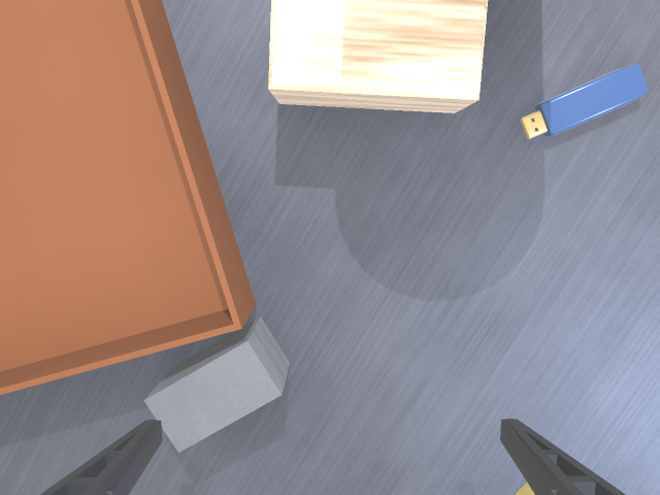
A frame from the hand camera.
(1) which direction should the robot hand go, and how much, to face the plug located at x=586, y=102 straight on
Options: right by 0.09 meters, then down by 0.10 meters | right by 0.09 meters, then up by 0.10 meters | left by 0.09 meters, then up by 0.10 meters | left by 0.09 meters, then down by 0.10 meters
Solution: right by 0.09 meters, then up by 0.10 meters
(2) In the end effector's frame, what displacement reaches the block located at x=377, y=54?
Options: right by 0.01 meters, then up by 0.11 meters, then forward by 0.01 meters | right by 0.01 meters, then down by 0.11 meters, then forward by 0.01 meters
Solution: right by 0.01 meters, then up by 0.11 meters, then forward by 0.01 meters
(3) Distance from the end of the fingers to the block located at x=220, y=385, please.
Options: 0.04 meters | 0.03 meters | 0.07 meters | 0.12 meters
Solution: 0.04 meters
